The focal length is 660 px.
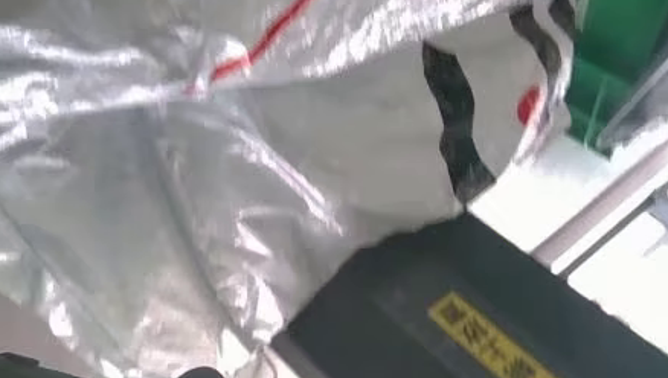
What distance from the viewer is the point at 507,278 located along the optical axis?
0.376m

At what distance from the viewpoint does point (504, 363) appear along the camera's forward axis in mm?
339

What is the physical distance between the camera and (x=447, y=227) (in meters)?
0.403

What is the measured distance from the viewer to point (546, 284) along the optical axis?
37.3 cm

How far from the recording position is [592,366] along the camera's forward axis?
33.7 cm

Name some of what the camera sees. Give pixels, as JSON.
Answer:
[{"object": "silvery package", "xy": [159, 112]}]
